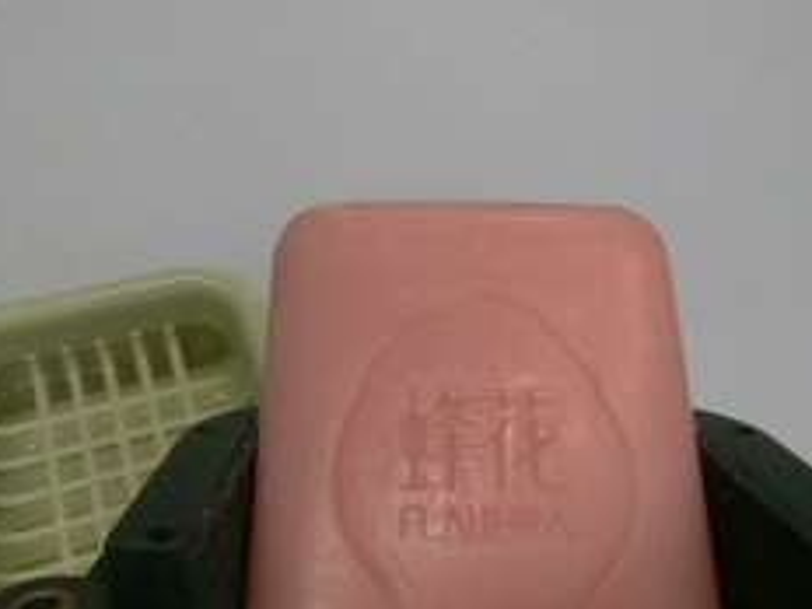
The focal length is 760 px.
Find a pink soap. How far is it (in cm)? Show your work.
Location: (488, 526)
Edges: (257, 521), (705, 521)
Size in pixels = 705 - 257 = 448 px
True size ≈ 4.7 cm
Depth = focal length * true size / size in pixels = 760 * 4.7 / 448 = 8.0 cm
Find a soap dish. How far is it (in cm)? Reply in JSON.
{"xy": [78, 439], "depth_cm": 18.8}
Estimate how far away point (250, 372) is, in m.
0.192
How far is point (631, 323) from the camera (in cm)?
8.6
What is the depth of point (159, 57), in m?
0.285
